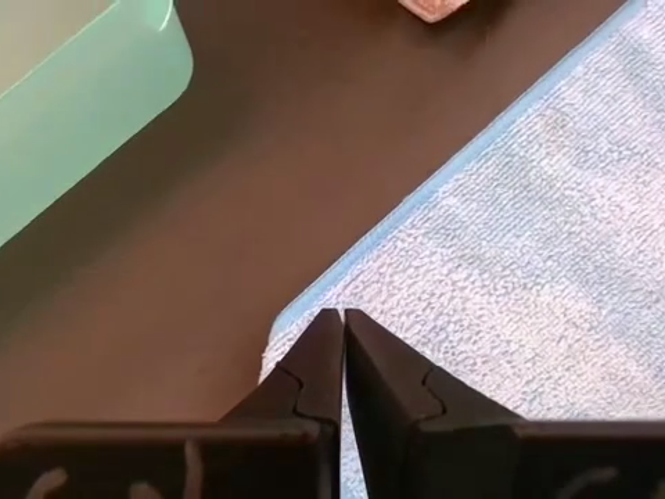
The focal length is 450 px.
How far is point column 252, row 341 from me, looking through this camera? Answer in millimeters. 177 millimeters
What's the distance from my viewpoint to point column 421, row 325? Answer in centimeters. 17.3 centimeters
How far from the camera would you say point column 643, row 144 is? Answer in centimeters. 17.6 centimeters
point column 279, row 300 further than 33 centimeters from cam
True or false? false
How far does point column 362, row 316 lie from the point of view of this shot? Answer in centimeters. 10.1 centimeters
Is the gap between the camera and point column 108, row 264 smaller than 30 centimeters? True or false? true
